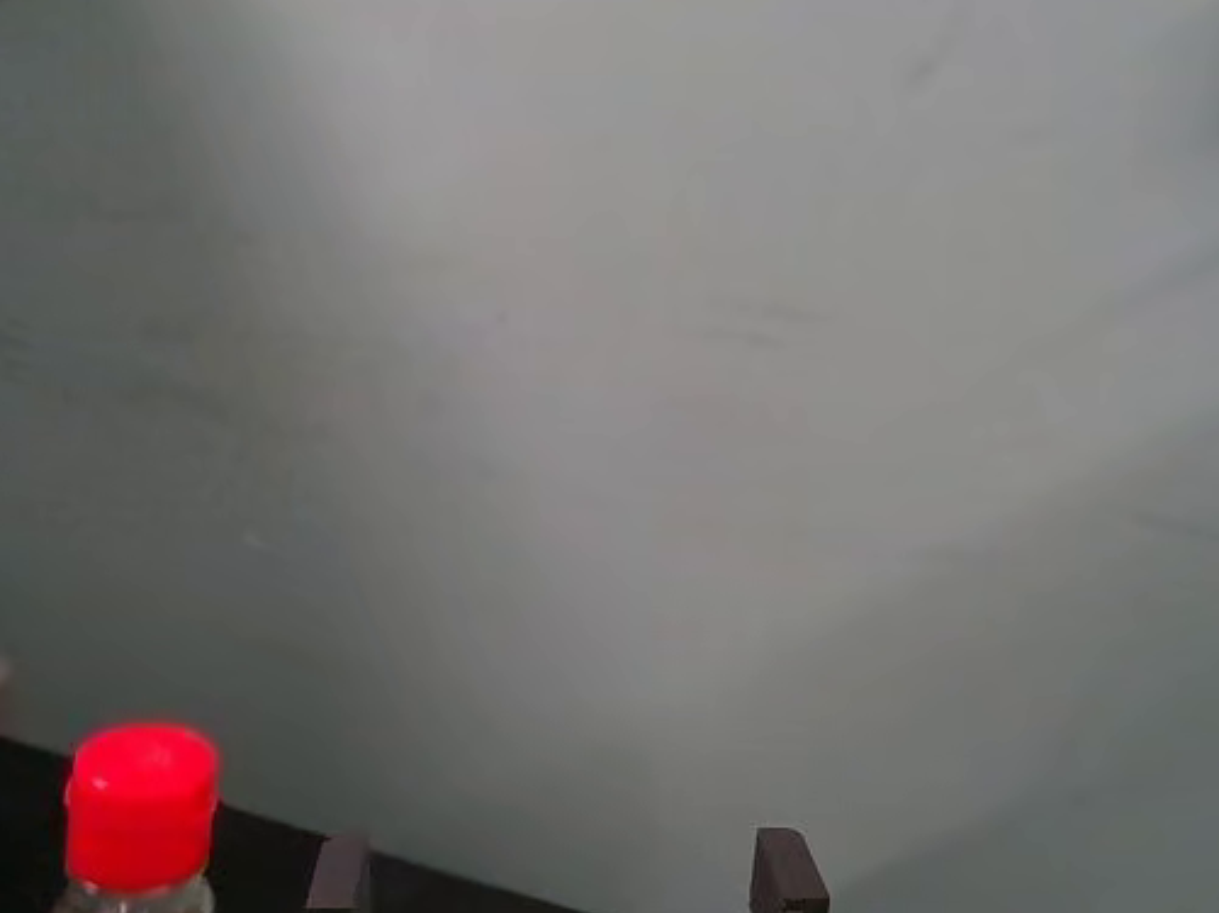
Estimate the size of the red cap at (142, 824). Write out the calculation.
Physical span: about 3.4 cm
Opposite edges: (142, 724), (142, 889)
Span in pixels = 889 - 724 = 165 px
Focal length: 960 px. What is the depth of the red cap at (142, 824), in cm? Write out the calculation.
Distance from the camera = focal length * physical span / span in pixels = 960 * 3.4 / 165 = 19.8 cm
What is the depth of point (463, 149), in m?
0.684
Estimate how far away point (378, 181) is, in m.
0.704
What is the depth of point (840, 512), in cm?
67.1
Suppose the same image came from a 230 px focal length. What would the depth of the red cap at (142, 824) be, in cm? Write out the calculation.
Distance from the camera = focal length * physical span / span in pixels = 230 * 3.4 / 165 = 4.7 cm
